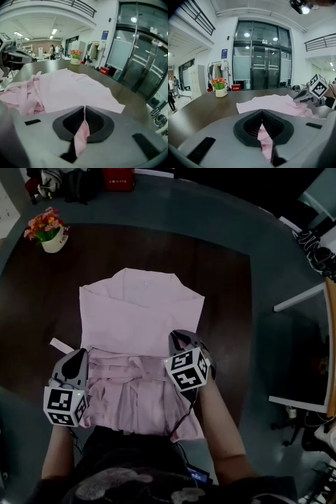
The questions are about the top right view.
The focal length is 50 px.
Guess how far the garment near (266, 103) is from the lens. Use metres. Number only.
0.33

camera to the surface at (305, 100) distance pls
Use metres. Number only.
0.15

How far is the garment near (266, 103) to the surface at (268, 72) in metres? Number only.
2.44

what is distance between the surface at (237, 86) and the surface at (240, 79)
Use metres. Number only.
0.70

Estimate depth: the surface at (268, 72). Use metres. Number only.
2.53

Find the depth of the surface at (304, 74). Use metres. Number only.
2.29

